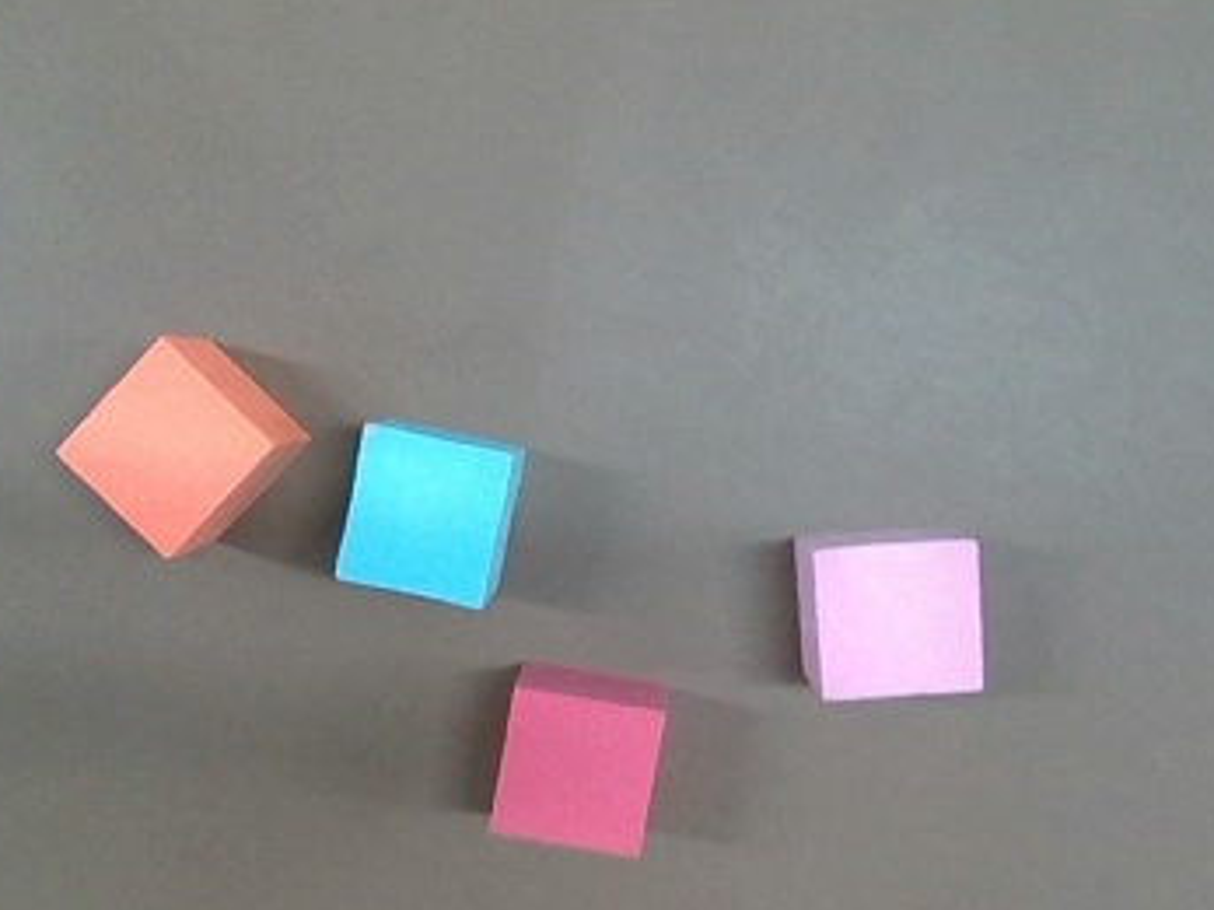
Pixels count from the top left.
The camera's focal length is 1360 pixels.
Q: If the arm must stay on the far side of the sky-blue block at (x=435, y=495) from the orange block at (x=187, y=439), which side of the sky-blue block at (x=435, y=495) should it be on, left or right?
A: right
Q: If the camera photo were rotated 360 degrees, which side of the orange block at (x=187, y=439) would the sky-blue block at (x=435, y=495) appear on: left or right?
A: right
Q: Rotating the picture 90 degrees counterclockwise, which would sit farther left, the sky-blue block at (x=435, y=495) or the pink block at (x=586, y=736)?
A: the sky-blue block
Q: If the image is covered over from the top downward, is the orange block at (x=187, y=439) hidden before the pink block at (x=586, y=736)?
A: yes
